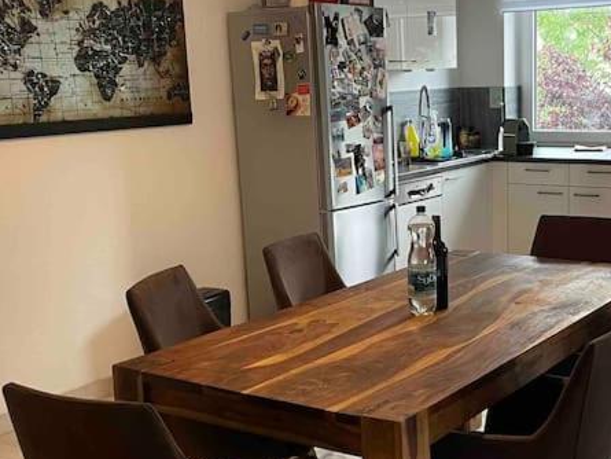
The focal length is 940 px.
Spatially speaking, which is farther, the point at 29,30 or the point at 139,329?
the point at 29,30

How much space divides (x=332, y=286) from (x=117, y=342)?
1.44 metres

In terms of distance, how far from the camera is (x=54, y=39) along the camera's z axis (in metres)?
4.08

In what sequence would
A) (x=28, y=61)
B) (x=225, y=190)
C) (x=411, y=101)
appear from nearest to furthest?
(x=28, y=61), (x=225, y=190), (x=411, y=101)

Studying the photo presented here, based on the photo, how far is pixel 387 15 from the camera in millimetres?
5131

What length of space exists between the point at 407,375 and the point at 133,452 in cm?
68

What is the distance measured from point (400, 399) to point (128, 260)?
8.84 ft

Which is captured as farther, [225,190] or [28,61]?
[225,190]

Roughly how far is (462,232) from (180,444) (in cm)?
333

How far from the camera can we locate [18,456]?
3.83 m

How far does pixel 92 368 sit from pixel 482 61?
351 centimetres

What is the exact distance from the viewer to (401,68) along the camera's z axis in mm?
5408

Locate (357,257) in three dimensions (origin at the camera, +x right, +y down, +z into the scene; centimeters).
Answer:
(27, 14, 476)

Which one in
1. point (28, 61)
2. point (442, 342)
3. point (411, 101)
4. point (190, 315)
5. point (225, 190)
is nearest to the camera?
point (442, 342)

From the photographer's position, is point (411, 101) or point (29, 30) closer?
point (29, 30)

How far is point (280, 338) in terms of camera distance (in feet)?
8.50

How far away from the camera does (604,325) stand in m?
2.69

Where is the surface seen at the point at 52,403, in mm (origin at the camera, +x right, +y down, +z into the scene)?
(-457, 319, 1789)

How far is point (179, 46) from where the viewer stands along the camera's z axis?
15.1 ft

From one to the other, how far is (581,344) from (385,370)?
69cm

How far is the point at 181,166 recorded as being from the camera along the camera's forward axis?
4.69 m

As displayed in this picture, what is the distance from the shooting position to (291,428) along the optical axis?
2.08 meters

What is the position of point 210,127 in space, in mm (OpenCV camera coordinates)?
(-462, -506, 4821)
